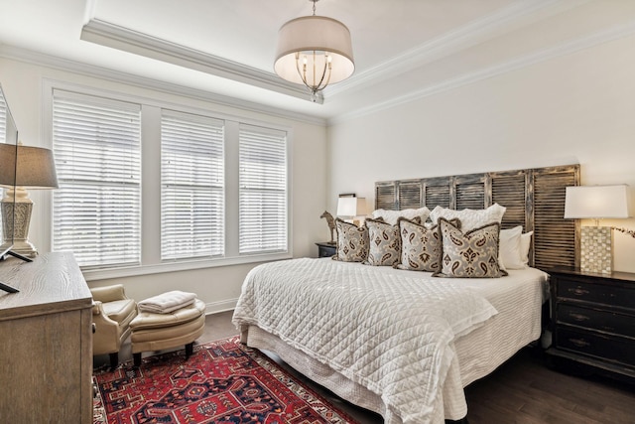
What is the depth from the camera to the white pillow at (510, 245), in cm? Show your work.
Edge pixels: (509, 228), (513, 269)
Actual size across the line of sight ≈ 36.7 cm
Size in pixels = √((513 − 509)² + (269 − 228)²) = 41 px
Focal length ≈ 330 px
Distance = focal length × actual size ÷ size in pixels = 330 × 36.7 ÷ 41 = 295.4 cm
